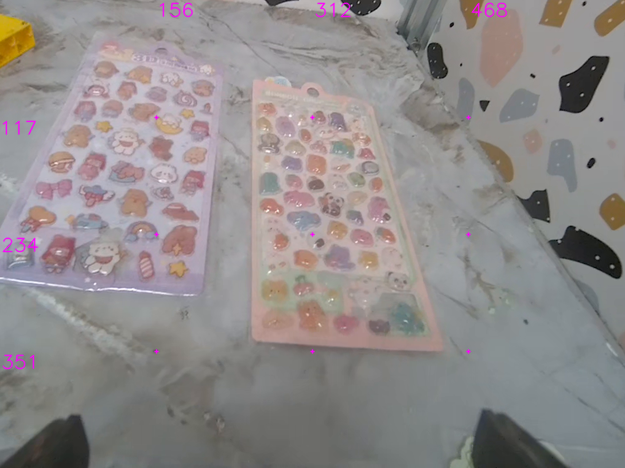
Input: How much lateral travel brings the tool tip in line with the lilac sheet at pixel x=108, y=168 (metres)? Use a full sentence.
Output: The lateral move that lines the hand up with the lilac sheet at pixel x=108, y=168 is 0.097 m to the left.
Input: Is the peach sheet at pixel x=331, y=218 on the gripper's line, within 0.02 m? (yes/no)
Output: No.
